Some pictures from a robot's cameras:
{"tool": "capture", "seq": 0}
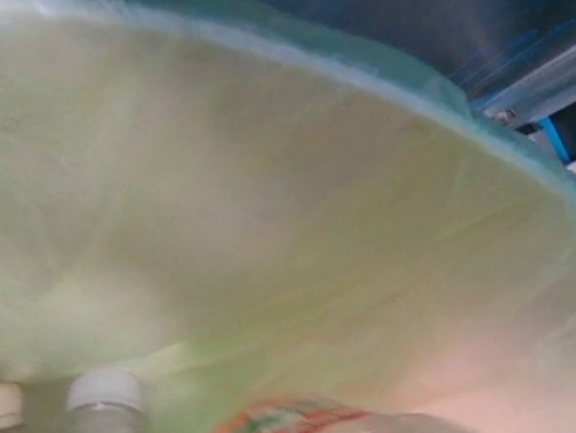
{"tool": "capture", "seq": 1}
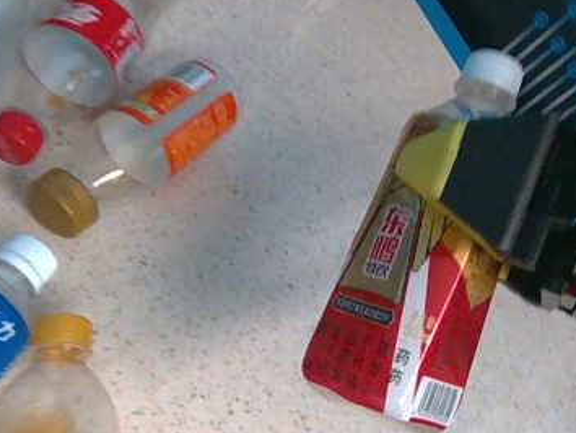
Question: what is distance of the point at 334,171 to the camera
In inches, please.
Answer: 22.2 inches

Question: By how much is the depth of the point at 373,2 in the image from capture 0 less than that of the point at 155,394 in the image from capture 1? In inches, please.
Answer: 7.8 inches

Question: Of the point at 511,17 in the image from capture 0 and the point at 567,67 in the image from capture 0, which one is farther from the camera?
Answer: the point at 567,67 in the image from capture 0

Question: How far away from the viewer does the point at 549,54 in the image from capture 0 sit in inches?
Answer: 17.9 inches

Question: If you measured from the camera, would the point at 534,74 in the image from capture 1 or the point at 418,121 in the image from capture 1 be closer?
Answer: the point at 418,121 in the image from capture 1

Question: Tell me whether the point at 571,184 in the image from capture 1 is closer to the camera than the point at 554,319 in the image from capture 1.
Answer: yep

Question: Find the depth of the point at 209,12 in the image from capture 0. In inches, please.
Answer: 2.9 inches

